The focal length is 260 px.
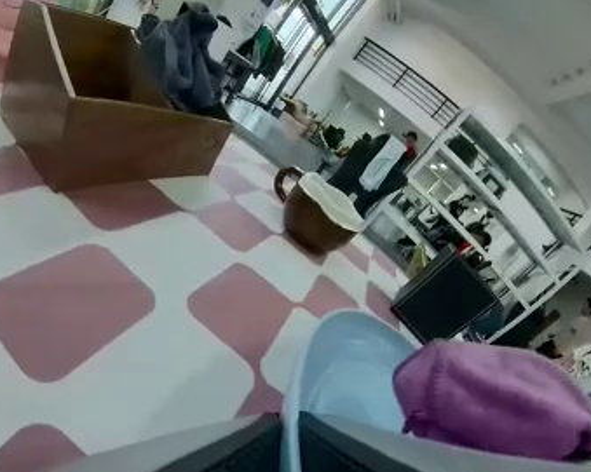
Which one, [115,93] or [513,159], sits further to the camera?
[513,159]

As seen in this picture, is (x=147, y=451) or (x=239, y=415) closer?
(x=147, y=451)

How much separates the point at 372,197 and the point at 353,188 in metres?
0.170

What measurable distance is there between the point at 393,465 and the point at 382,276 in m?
0.395

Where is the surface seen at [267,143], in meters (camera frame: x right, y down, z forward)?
(-0.363, -1.239, 3.502)

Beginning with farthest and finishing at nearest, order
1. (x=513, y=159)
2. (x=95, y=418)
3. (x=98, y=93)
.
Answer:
(x=513, y=159) → (x=98, y=93) → (x=95, y=418)

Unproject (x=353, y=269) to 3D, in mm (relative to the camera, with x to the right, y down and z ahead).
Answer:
(84, 47, 376)

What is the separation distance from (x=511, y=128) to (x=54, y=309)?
621.1cm

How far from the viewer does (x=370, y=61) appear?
542.8 cm

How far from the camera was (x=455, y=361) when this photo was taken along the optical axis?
4.84 inches

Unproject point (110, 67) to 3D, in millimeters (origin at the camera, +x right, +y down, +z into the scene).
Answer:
(-175, -173, 211)

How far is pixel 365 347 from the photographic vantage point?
180 mm

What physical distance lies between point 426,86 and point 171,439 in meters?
6.928

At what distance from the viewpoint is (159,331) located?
12.8 centimetres

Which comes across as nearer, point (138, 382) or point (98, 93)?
point (138, 382)

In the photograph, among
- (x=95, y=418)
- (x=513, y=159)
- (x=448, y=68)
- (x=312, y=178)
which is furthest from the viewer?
(x=448, y=68)

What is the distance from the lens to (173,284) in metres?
0.161

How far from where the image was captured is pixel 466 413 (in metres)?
0.102

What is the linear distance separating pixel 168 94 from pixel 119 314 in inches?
7.55

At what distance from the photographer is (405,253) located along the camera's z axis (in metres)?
3.437

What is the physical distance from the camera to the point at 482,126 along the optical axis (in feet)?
6.711

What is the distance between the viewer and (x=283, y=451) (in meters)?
0.084

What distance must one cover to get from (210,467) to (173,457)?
13 mm
